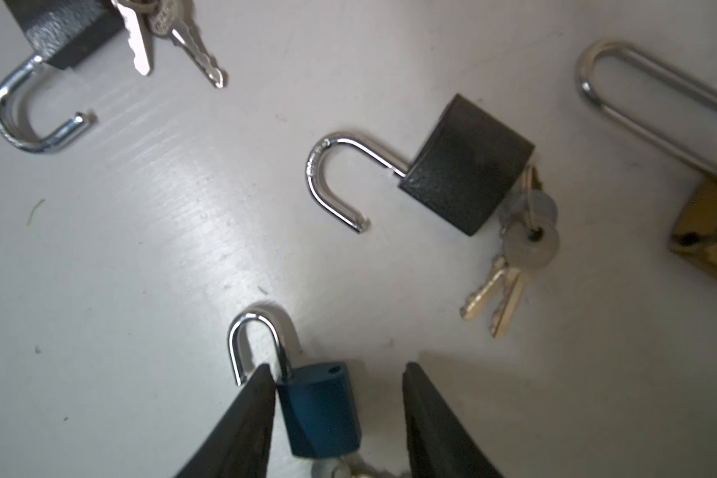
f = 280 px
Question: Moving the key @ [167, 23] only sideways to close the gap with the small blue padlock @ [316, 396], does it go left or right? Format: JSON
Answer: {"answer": "right"}

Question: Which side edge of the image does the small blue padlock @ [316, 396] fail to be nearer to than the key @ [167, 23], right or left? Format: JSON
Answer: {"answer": "left"}

